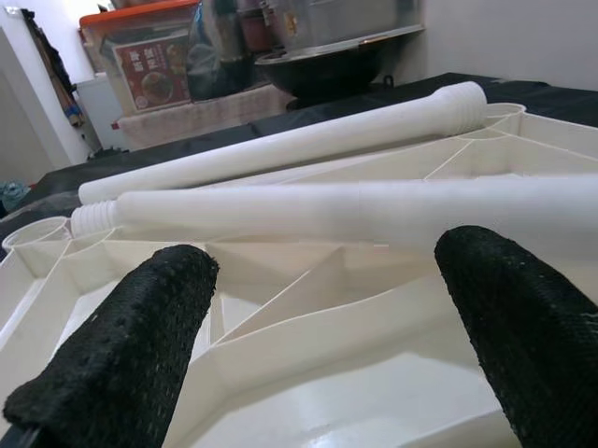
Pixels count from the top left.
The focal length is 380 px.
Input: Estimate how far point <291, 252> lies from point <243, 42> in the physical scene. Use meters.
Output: I'd say 1.082m.
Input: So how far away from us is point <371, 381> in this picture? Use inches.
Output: Approximately 6.7in.
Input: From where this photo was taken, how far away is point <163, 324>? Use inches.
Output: The depth is 2.8in.
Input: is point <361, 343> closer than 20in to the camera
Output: yes
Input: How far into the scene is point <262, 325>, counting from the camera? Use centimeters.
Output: 18.9cm from the camera.
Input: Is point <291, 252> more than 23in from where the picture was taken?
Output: no
